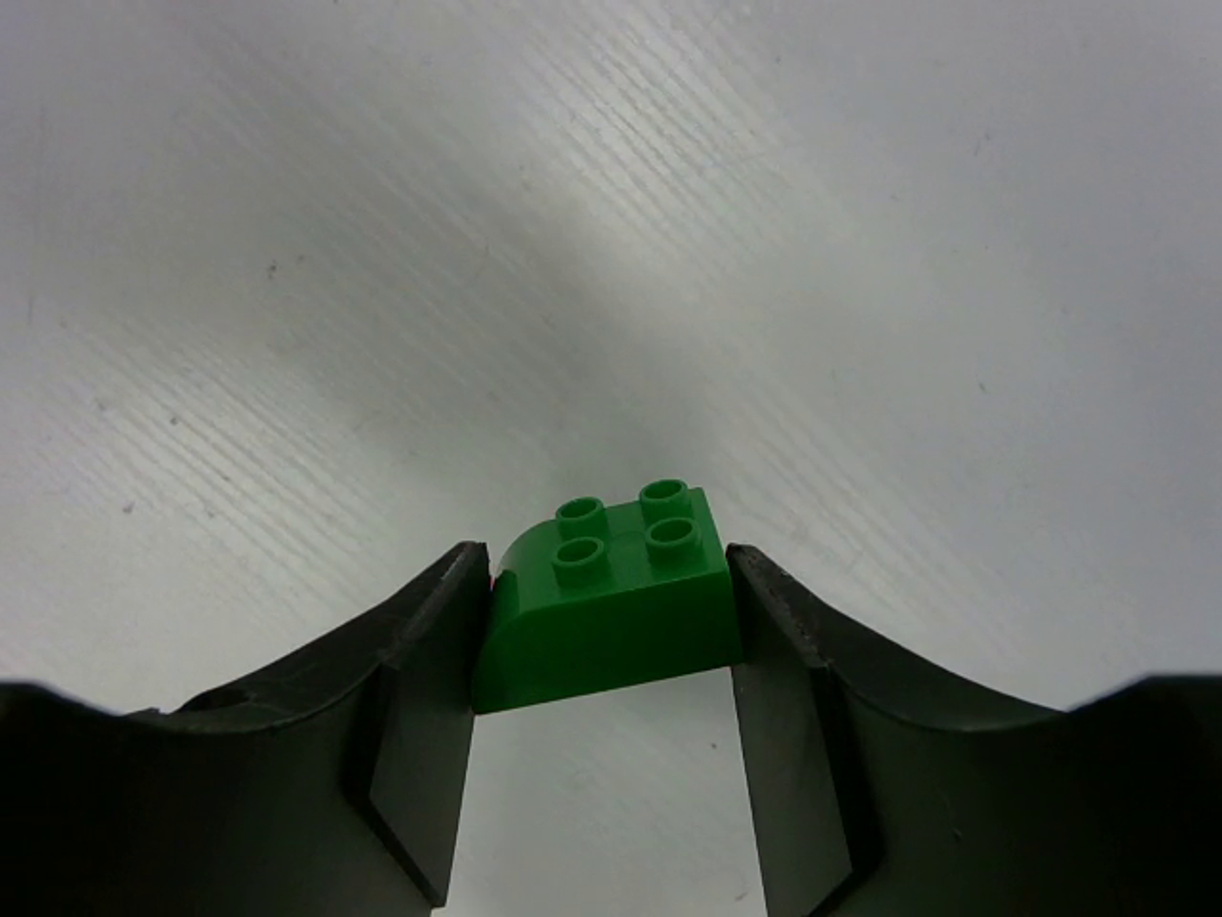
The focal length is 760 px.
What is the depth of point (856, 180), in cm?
17.0
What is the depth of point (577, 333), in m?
0.175
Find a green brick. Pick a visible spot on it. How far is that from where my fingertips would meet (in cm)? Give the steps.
Where the fingertips would meet: at (604, 561), depth ≈ 14.9 cm
Green brick: at (613, 597), depth ≈ 12.2 cm
Ahead = object depth - fingertip depth = 12.2 - 14.9 = -2.7 cm
Right of the fingertips ≈ 0.1 cm
Down from the fingertips ≈ 0.2 cm
Total distance = √(ahead² + right² + down²) = √((-2.7)² + 0.1² + 0.2²) = 2.7 cm
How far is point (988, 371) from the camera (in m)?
0.176
